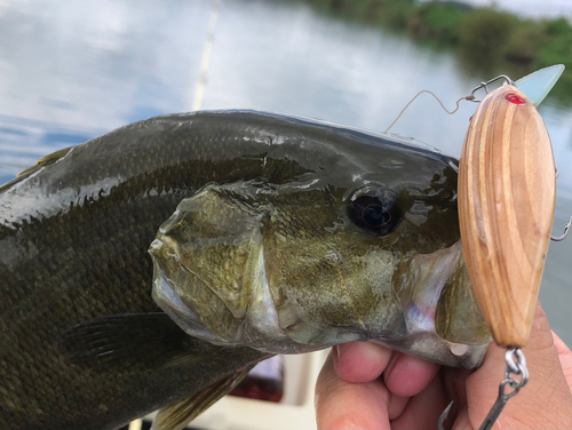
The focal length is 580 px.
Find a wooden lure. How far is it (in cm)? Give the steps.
Location: (507, 210)
Endpoints: (507, 85), (507, 345)
Size in pixels = 345 − 85 = 260 px
True size ≈ 6.8 cm
Distance = focal length × true size ÷ size in pixels = 580 × 6.8 ÷ 260 = 15.2 cm
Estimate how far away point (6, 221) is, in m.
0.22
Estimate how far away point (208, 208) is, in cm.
19.8
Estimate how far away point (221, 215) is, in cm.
19.7
